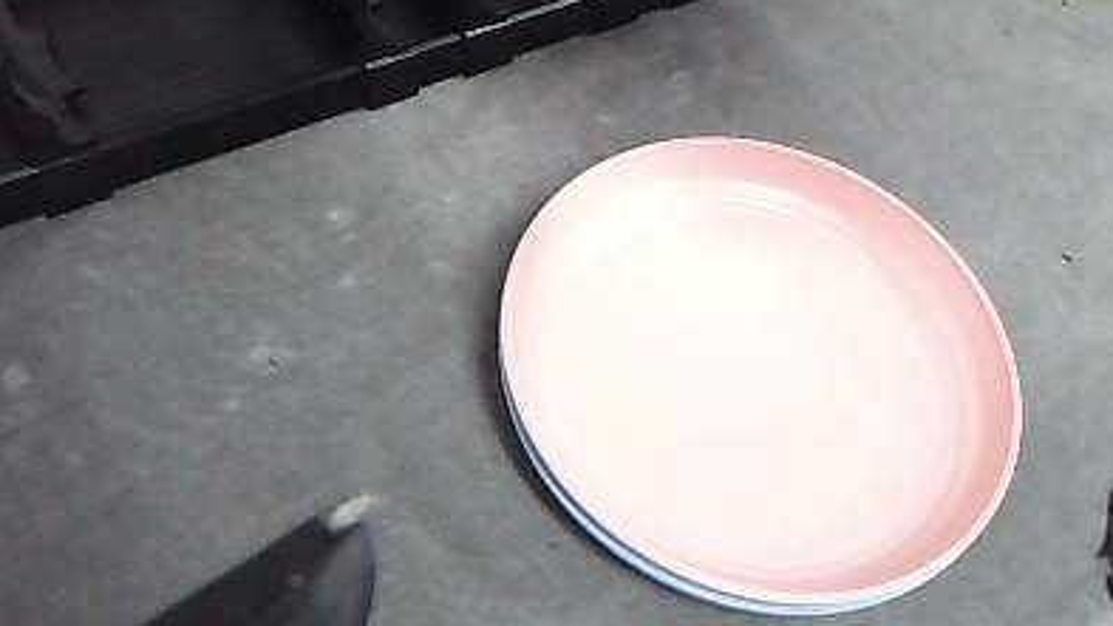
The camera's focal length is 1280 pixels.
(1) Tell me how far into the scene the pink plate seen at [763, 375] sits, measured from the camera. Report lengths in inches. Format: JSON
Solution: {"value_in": 19.9}
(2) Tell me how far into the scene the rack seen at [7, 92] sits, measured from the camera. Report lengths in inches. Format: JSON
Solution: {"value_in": 18.4}
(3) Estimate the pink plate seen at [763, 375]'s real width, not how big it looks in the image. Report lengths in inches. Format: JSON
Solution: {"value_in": 8.0}
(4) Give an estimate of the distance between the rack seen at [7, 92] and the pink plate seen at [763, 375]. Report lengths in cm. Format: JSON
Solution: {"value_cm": 29.6}
